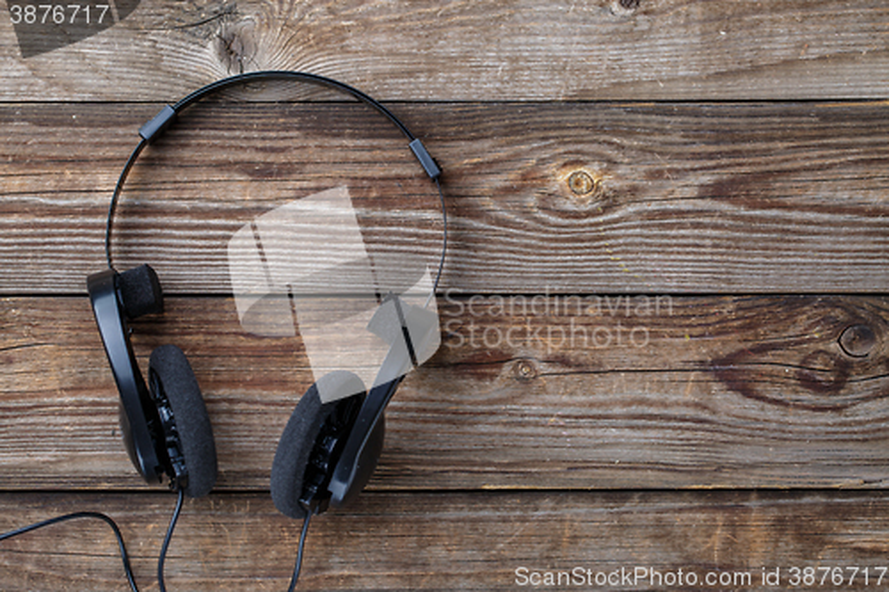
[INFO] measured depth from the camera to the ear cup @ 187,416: 24.5 cm
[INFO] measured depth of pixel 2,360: 28.9 cm
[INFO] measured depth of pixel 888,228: 29.0 cm
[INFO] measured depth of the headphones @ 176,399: 24.7 cm
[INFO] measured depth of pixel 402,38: 28.6 cm
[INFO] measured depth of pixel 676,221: 28.8 cm
